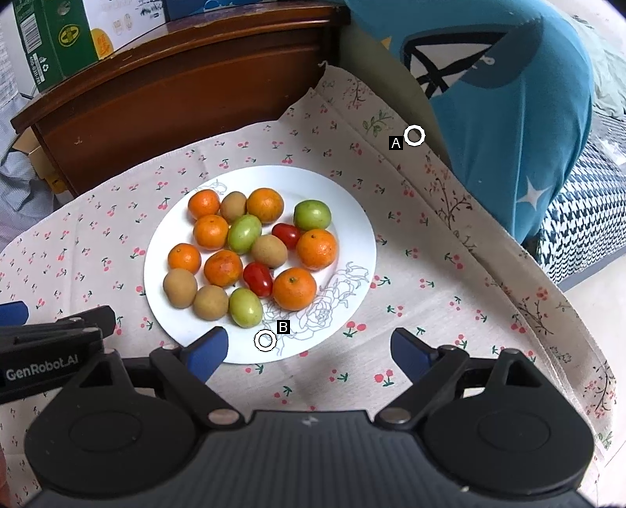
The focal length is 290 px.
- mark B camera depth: 20.1 cm
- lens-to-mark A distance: 21.9 cm
